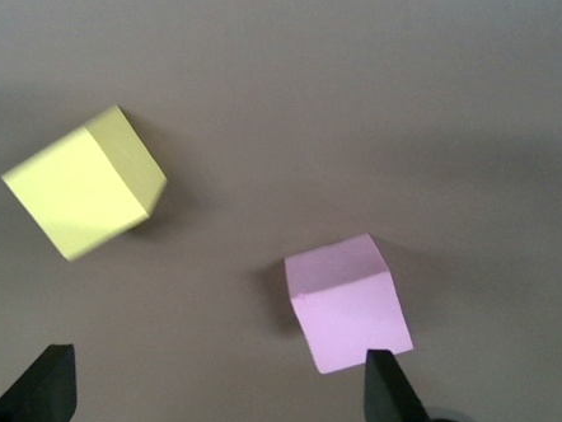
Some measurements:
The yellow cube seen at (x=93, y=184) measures 8 cm across.
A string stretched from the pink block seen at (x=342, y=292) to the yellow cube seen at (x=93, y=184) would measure 16 cm.
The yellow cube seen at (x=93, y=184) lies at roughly 28 cm from the camera.
